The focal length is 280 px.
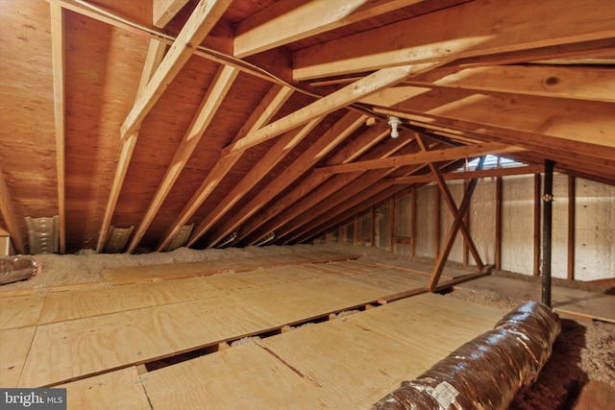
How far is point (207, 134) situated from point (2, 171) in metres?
1.83

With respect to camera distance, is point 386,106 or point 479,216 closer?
point 386,106

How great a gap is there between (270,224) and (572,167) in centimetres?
434

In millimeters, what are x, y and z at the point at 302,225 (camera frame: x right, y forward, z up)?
(-108, 5746, -413)

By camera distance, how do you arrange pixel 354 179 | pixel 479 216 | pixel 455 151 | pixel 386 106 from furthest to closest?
pixel 479 216
pixel 354 179
pixel 455 151
pixel 386 106

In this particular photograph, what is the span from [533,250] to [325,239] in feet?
14.4

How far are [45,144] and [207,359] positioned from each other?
2.31 meters

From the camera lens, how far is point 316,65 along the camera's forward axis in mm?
1812

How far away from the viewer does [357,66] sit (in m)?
1.51

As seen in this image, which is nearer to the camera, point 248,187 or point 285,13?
point 285,13

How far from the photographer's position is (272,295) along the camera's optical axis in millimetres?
3057

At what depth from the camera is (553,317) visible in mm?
2221

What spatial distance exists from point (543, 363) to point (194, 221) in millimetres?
4346

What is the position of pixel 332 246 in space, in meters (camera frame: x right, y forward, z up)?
(0.64, 7.11, -1.05)

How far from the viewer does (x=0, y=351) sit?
5.60 feet

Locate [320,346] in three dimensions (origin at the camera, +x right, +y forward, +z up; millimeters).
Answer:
(92, 1980, -997)

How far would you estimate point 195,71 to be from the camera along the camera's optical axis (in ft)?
7.09

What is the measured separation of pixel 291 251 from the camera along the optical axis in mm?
6227

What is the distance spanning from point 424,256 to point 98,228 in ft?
18.9

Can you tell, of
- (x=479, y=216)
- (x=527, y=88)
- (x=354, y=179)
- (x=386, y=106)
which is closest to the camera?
(x=527, y=88)

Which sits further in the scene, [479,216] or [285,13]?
[479,216]

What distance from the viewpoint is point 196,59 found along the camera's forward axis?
2.07 meters

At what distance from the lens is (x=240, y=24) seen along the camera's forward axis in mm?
1660
